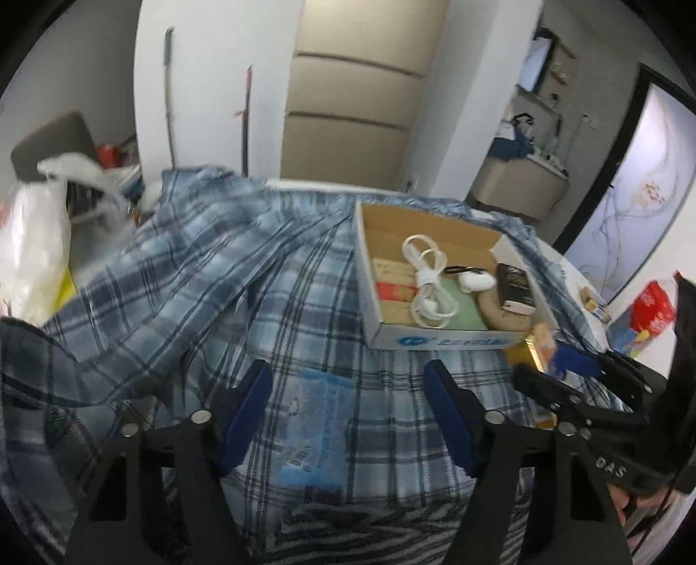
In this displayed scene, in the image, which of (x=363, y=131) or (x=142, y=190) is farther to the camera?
(x=363, y=131)

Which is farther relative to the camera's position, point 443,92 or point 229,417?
point 443,92

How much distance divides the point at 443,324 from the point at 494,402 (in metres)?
0.102

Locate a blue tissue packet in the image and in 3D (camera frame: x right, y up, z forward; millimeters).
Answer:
[320,428], at (-17, -85, 152)

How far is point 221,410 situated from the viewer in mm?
73

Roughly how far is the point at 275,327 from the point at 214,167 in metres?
0.257

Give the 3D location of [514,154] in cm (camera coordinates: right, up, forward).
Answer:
(88.3, 73.8, 107.6)

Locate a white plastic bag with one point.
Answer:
(31, 244)

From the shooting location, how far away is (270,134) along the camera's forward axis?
4.224ft

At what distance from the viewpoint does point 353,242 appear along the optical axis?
33.0cm

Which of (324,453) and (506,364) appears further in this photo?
(506,364)

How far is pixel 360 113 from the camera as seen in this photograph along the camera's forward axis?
0.870 metres

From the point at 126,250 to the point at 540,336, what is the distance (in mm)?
362

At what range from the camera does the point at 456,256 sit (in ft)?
1.169

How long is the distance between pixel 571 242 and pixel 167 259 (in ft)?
7.585

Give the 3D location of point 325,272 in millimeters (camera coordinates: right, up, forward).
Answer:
(-25, 23, 288)

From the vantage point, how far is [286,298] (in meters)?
0.247

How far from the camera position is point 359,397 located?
8.00 inches

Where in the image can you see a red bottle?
[655, 307]

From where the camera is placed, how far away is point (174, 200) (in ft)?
0.844
